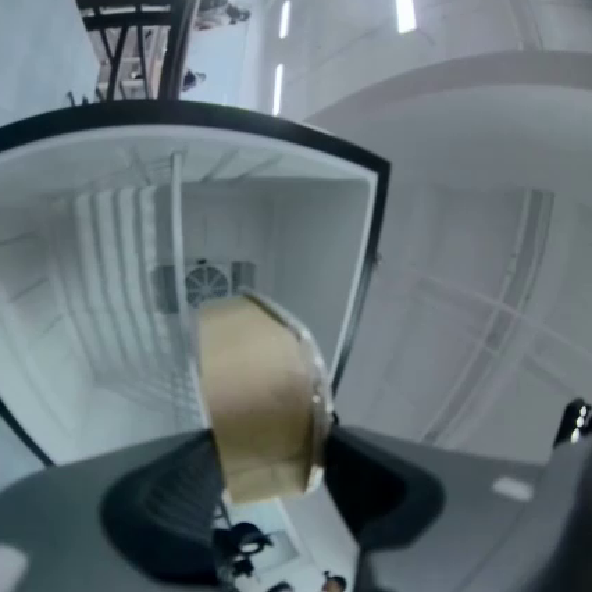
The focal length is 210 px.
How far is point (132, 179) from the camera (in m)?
0.203
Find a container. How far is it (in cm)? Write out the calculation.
Location: (257, 395)
Edges: (205, 408), (328, 381)
Span in the image = sqrt((328 - 205)^2 + (408 - 381)^2) = 126 px
Real span: about 5.1 cm
Depth = focal length * real span / span in the image = 210 * 5.1 / 126 = 8.5 cm
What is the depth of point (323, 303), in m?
0.292
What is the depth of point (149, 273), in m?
0.315
